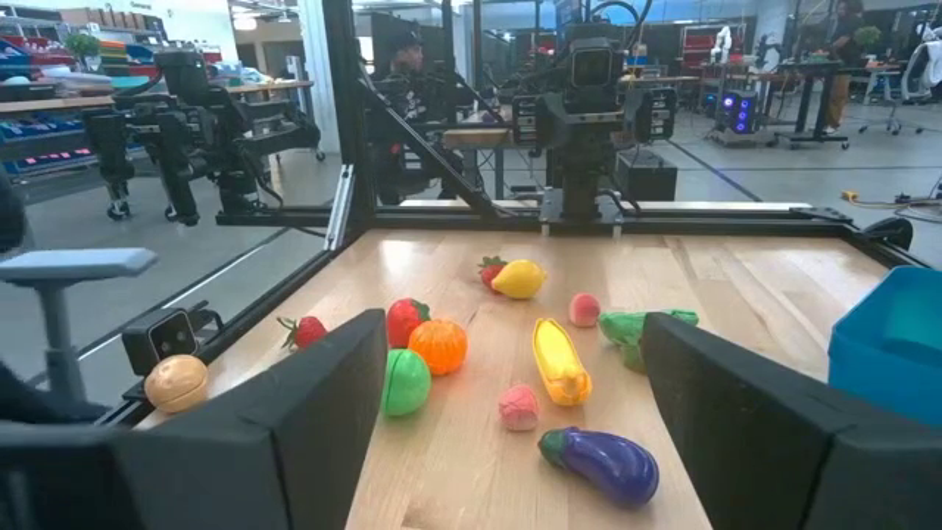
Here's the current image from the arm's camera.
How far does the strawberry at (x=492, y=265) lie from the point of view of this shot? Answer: 56.3 cm
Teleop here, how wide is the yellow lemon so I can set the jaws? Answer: 4.6 cm
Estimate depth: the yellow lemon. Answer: 53.0 cm
